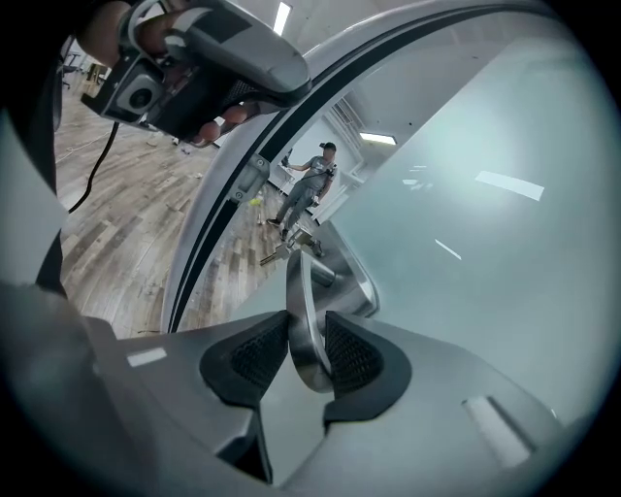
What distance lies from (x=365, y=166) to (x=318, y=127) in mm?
1961

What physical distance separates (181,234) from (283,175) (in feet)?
13.101

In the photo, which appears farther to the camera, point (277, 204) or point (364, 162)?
point (364, 162)

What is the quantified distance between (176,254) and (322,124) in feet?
14.705

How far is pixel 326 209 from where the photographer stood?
477.6 centimetres

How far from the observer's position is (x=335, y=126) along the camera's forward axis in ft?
10.932

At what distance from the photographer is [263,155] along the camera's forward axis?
22.2 cm

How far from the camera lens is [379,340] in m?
0.063

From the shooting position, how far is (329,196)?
4.604 metres

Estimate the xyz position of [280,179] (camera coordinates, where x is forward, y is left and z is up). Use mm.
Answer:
(3797, 857, 1754)

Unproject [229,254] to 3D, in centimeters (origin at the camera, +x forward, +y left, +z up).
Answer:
(127.1, 78.1, -11.7)

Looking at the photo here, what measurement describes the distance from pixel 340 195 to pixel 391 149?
207.6cm

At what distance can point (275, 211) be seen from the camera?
2.910m

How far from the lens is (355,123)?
332.1cm

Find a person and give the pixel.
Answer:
[310,184]

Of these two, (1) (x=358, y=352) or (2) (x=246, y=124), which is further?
(2) (x=246, y=124)

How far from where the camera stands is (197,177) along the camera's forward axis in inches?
65.42

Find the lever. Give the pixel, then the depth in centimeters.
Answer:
(302,320), 9.6 centimeters

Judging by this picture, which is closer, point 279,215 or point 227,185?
point 227,185
